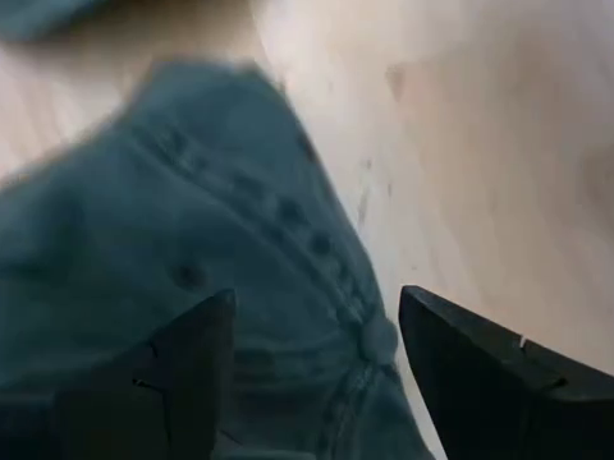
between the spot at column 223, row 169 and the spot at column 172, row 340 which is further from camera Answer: the spot at column 223, row 169
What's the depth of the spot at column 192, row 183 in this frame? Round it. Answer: 13 centimetres
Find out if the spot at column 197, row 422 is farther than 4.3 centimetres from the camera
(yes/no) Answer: yes
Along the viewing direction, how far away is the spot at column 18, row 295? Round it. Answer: 14 centimetres
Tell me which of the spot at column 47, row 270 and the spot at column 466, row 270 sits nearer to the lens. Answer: the spot at column 47, row 270
